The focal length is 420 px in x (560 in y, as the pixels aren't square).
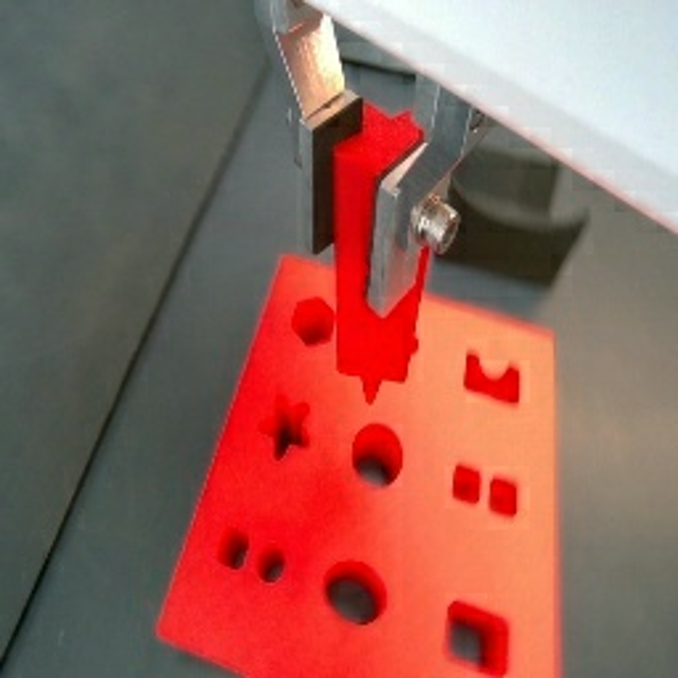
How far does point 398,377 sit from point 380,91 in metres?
0.431

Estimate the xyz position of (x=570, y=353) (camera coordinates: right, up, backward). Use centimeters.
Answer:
(22.2, -0.8, -38.2)

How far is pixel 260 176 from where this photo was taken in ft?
1.532

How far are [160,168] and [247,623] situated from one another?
1.071 ft

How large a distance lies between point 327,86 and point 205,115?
0.380 meters

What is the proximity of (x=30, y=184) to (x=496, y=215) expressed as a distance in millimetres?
386

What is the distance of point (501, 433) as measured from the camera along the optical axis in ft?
0.967

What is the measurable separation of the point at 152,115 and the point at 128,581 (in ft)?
1.051

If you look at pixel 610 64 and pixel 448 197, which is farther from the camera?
pixel 448 197

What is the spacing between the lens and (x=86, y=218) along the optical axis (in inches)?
13.68

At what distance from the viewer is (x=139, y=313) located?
373 mm

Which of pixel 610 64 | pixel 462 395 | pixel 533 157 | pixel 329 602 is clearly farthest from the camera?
pixel 533 157

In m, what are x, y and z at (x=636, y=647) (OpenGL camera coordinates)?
(0.212, -0.159, -0.285)

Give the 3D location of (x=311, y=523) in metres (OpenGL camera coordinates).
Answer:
(-0.013, -0.087, -0.267)

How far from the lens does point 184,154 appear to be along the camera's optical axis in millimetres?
432

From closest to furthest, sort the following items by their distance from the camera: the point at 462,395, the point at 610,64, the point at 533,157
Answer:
the point at 610,64, the point at 462,395, the point at 533,157

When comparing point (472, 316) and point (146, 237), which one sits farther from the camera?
point (146, 237)

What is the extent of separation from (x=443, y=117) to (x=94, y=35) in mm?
396

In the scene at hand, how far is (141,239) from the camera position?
38.4 cm

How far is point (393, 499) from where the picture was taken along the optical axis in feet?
0.900

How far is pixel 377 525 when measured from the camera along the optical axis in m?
0.267

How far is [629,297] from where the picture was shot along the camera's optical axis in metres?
0.410

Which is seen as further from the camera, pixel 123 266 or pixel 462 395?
pixel 123 266
